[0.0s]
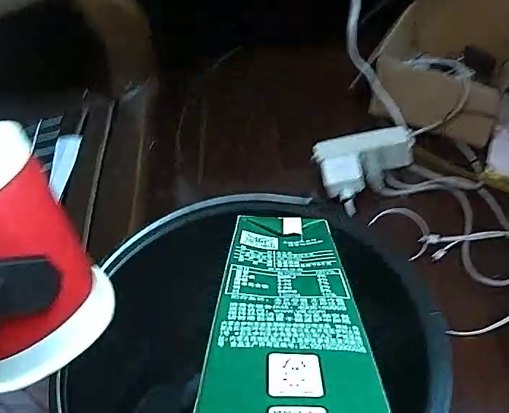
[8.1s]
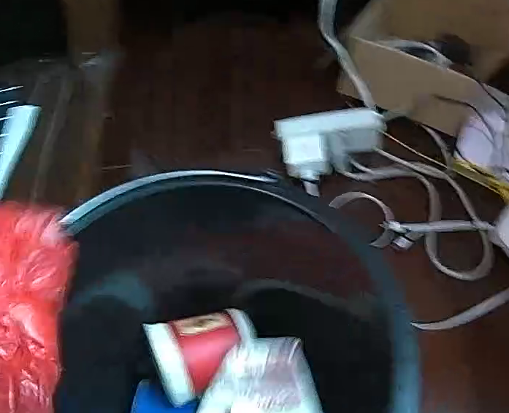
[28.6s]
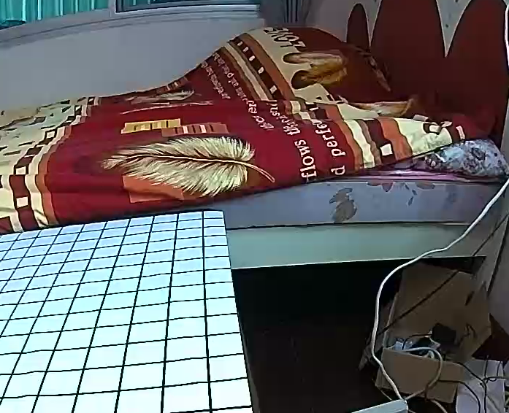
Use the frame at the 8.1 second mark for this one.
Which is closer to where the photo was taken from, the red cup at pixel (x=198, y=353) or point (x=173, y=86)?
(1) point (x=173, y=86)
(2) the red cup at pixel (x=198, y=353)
2
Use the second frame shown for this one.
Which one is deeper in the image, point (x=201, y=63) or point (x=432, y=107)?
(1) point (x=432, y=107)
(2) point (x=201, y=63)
2
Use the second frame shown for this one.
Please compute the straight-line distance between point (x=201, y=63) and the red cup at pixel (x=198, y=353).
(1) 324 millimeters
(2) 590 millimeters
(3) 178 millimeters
2
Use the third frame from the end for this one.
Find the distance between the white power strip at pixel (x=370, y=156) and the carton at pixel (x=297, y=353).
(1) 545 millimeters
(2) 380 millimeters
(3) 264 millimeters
1
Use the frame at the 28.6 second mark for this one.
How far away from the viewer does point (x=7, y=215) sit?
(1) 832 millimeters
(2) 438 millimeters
1
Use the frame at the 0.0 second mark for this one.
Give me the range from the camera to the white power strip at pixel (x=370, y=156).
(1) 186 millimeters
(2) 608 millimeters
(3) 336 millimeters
2
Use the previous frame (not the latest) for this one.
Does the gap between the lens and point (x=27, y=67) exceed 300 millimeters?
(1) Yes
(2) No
1
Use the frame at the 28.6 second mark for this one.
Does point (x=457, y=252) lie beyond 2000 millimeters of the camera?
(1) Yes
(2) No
2
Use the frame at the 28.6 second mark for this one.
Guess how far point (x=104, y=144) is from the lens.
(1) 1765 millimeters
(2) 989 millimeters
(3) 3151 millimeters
2
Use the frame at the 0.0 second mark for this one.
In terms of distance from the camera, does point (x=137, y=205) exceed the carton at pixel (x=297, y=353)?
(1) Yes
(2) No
1
